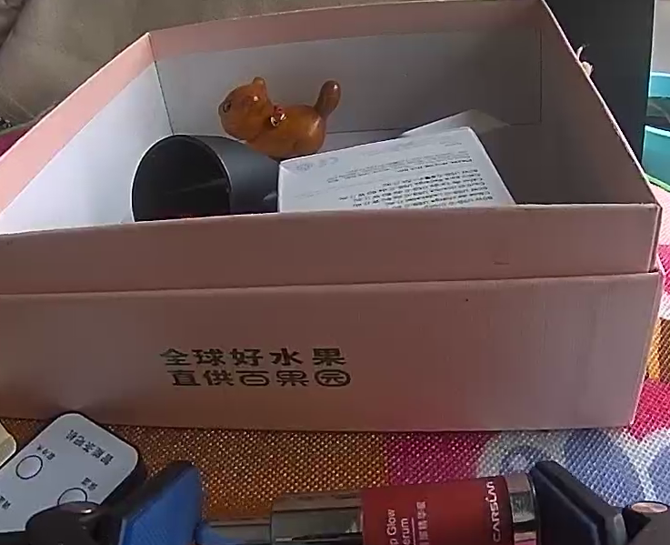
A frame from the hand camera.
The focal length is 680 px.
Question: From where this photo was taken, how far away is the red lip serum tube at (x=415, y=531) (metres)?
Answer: Roughly 0.111 m.

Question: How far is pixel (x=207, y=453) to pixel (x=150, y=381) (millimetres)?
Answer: Roughly 25 mm.

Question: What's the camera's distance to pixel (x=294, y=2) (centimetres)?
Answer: Roughly 40.5 cm.

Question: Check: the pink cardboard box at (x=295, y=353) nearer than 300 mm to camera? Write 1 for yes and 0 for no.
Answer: 1

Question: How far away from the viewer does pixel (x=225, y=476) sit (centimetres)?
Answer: Roughly 17.1 cm.

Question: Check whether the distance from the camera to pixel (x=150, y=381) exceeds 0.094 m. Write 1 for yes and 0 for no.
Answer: 1

